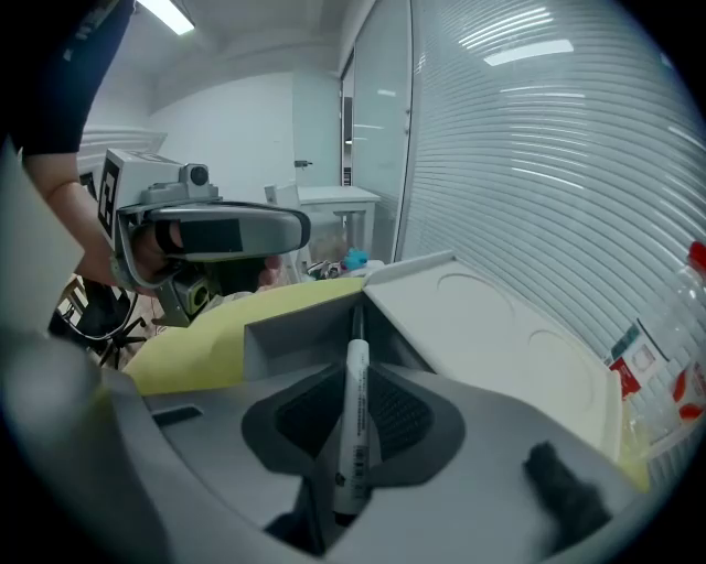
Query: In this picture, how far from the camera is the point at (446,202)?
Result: Roughly 50.6 cm from the viewpoint.
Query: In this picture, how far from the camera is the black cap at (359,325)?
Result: Roughly 12.6 cm from the viewpoint.
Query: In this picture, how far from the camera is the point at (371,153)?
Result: Roughly 99.1 cm from the viewpoint.
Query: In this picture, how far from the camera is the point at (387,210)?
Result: Roughly 92.1 cm from the viewpoint.
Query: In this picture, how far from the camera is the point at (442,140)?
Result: Roughly 43.0 cm from the viewpoint.
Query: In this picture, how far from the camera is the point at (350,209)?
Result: Roughly 85.6 cm from the viewpoint.
